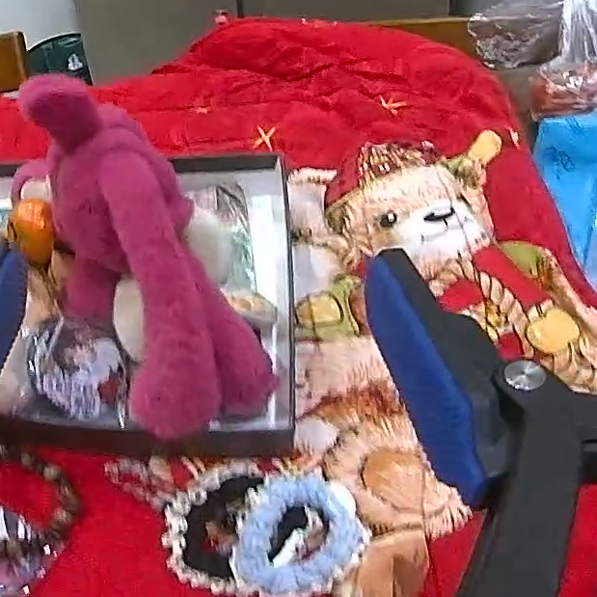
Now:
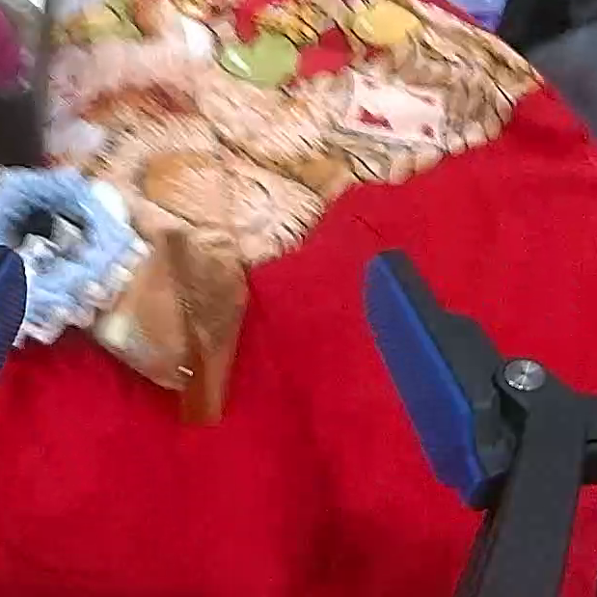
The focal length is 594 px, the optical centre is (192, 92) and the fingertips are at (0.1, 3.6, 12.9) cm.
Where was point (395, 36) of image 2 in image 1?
[559, 346]
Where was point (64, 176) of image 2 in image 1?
[311, 481]
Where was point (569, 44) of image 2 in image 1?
out of view
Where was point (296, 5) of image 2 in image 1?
[485, 308]
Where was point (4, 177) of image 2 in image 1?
[270, 485]
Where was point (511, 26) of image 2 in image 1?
out of view
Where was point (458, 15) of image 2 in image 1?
out of view
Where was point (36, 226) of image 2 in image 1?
[293, 521]
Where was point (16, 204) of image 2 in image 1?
[282, 509]
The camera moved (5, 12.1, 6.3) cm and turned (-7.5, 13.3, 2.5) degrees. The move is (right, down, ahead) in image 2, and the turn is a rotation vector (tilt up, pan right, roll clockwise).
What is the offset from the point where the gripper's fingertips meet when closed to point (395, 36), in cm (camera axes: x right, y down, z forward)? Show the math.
Match in image 1: (559, 346)
Lens distortion: too large to triangulate
Depth by eye ≈ 25.9 cm
Right of the camera ≈ 9.3 cm
Down from the camera ≈ -2.6 cm
From the fingertips = (right, down, depth) − fingertips = (9.3, -2.6, 25.9) − (0.1, 3.6, 12.9) = (9.2, -6.2, 13.0) cm
If I closed now, would that point be between the fingertips? no
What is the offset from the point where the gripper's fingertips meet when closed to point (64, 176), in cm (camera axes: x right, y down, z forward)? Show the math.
Match in image 1: (311, 481)
Lens distortion: too large to triangulate
Depth by eye ≈ 19.9 cm
Right of the camera = (x − centre x) × depth ÷ focal length = (64 − 192) × 19.9 ÷ 594 = -4.3 cm
Down from the camera = (y − centre y) × depth ÷ focal length = (176 − 92) × 19.9 ÷ 594 = 2.8 cm
From the fingertips = (right, down, depth) − fingertips = (-4.3, 2.8, 19.9) − (0.1, 3.6, 12.9) = (-4.4, -0.8, 7.0) cm
If I closed now, would that point be between the fingertips? no
